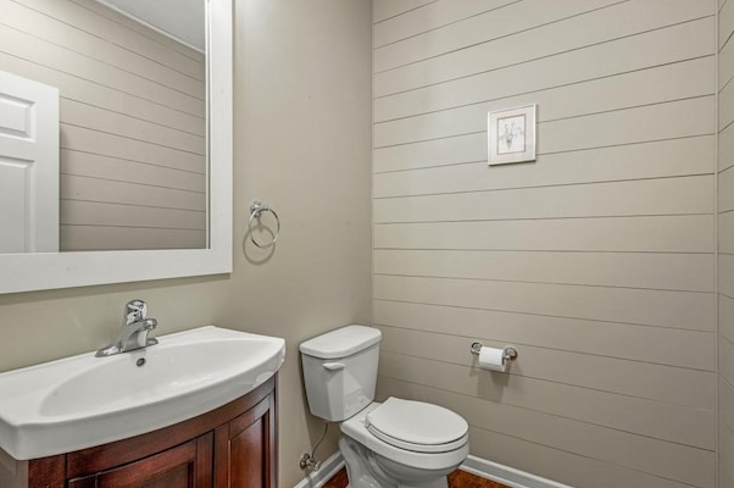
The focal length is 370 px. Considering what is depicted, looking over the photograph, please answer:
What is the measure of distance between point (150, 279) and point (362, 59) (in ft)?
5.38

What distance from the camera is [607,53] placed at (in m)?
1.58

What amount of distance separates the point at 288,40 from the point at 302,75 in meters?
0.15

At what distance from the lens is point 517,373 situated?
1786 millimetres

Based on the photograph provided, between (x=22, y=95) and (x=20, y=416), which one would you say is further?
(x=22, y=95)

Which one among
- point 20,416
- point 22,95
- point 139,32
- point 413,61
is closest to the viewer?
point 20,416

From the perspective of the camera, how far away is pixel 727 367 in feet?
4.35

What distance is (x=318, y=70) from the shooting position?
1.78 metres

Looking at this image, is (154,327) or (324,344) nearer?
(154,327)

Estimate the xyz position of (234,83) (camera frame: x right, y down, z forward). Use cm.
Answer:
(-49, -60, 139)

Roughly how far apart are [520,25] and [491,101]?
1.17ft

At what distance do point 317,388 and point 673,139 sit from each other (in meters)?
1.75

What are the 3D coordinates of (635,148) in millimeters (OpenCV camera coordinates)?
(1088, -387, 1540)

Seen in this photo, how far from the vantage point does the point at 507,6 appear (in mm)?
1794

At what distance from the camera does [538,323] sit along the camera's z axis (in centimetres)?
174

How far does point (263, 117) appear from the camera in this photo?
151 cm

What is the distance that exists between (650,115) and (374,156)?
4.21ft

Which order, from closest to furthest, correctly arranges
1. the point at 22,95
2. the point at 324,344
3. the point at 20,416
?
the point at 20,416 → the point at 22,95 → the point at 324,344

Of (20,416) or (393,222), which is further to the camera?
(393,222)

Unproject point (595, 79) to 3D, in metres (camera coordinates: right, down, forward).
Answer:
(0.97, -0.69, 1.61)

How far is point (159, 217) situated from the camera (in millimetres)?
1183

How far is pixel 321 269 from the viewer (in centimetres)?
180

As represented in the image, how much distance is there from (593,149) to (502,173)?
373 millimetres
